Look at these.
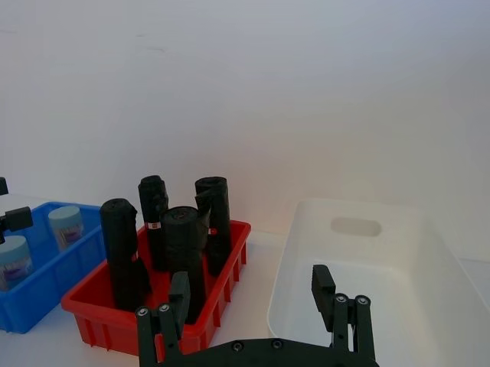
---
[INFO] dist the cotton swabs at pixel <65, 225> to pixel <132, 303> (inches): 8
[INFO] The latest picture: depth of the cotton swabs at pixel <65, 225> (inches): 20
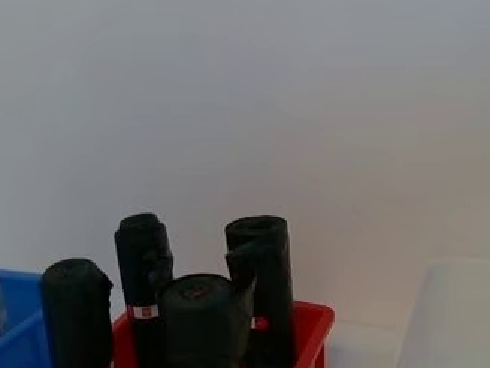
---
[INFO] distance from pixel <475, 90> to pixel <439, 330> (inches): 8
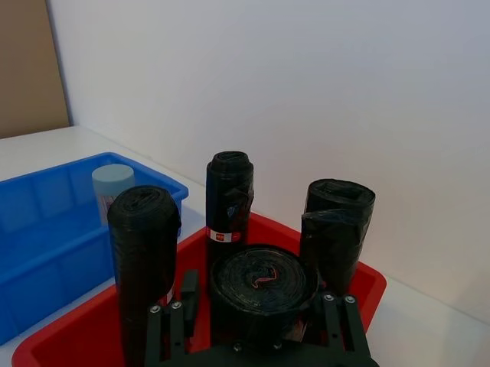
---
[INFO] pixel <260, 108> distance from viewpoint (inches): 16
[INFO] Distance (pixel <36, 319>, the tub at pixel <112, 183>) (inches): 6
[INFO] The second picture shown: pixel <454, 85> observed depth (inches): 20
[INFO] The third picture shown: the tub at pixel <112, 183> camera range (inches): 14
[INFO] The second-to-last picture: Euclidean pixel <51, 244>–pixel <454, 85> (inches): 20
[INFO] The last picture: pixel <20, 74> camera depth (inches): 26
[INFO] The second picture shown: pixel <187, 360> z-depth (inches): 14
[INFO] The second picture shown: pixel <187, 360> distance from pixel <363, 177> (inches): 11
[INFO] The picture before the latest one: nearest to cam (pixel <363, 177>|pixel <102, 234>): pixel <363, 177>
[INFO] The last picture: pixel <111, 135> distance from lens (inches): 27
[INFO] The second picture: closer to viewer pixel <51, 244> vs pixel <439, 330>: pixel <439, 330>
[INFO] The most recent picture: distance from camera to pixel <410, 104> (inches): 12
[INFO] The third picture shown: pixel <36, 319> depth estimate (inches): 11
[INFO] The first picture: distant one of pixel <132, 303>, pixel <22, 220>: pixel <132, 303>
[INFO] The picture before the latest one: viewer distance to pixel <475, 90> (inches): 19
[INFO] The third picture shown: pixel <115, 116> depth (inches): 25
